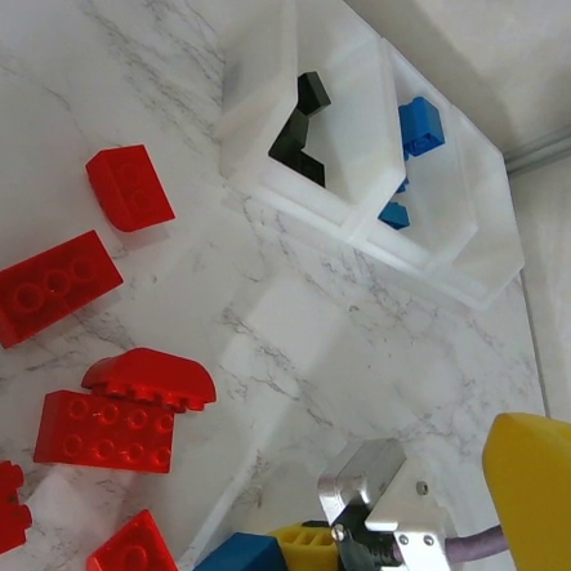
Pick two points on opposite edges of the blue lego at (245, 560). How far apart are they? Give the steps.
Actual size ≈ 4.3 cm
Opposite edges: (203, 560), (284, 560)
Apparent size = 284 - 203 = 81 px
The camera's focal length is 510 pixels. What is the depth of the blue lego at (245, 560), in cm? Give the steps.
Depth = focal length * actual size / apparent size = 510 * 4.3 / 81 = 27.1 cm
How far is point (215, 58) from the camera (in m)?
0.40
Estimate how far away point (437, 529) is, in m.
0.18
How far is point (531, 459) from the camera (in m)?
0.08
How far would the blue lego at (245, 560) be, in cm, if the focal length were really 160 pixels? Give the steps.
Depth = focal length * actual size / apparent size = 160 * 4.3 / 81 = 8.5 cm
